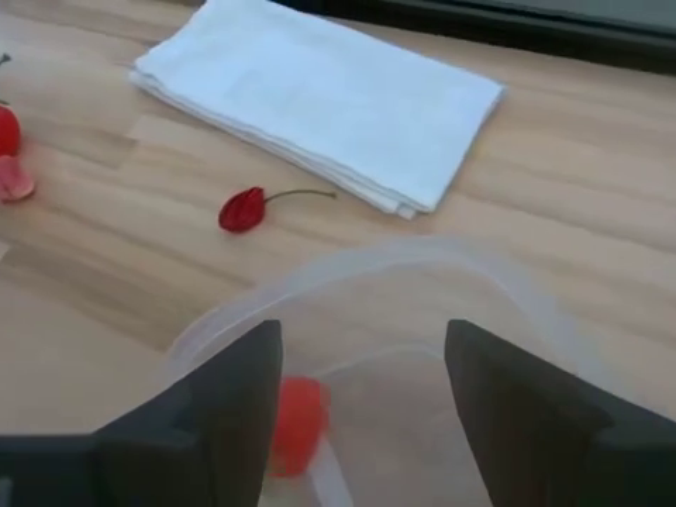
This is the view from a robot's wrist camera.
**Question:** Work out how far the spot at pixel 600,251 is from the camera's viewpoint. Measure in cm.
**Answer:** Roughly 23.7cm

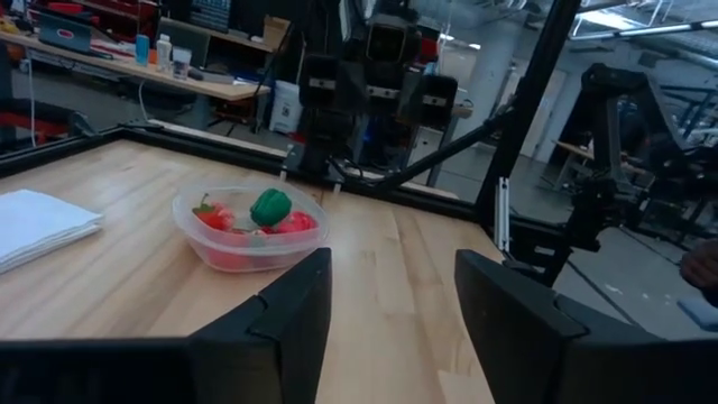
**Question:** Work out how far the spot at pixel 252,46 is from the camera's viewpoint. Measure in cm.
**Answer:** Roughly 360.7cm

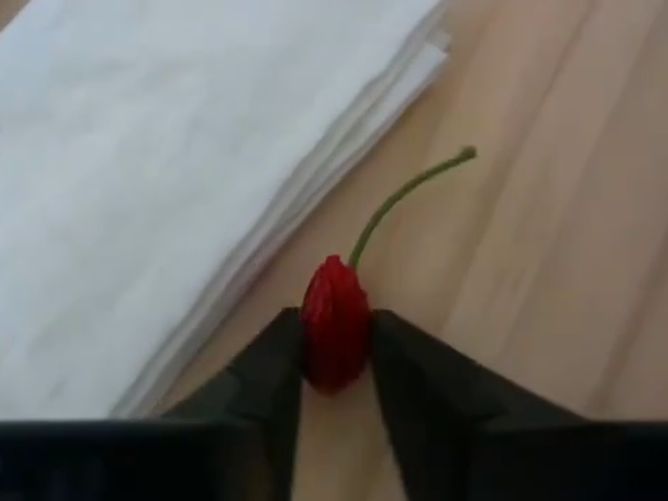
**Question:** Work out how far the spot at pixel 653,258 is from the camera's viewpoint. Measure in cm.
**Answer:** Roughly 10.7cm

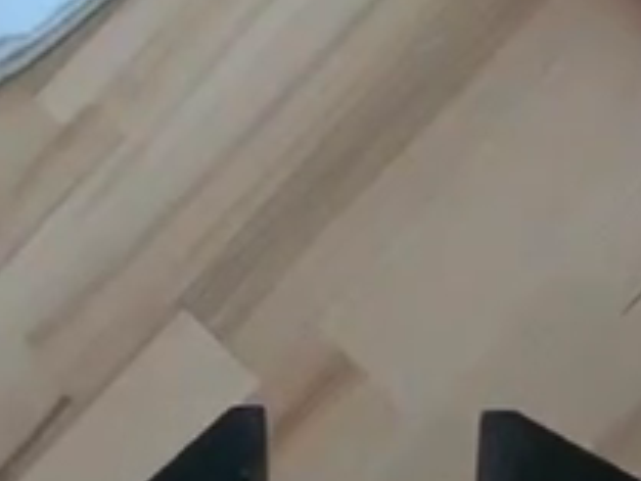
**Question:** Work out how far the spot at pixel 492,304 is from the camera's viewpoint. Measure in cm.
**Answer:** Roughly 31.2cm

